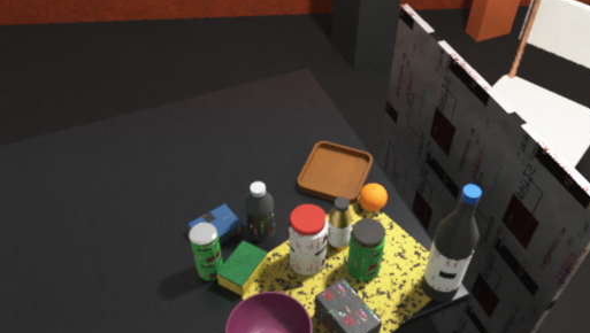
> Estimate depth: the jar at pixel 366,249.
109 cm.
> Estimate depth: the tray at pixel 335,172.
139 cm.
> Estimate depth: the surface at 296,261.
116 cm.
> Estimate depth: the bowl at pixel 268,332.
110 cm.
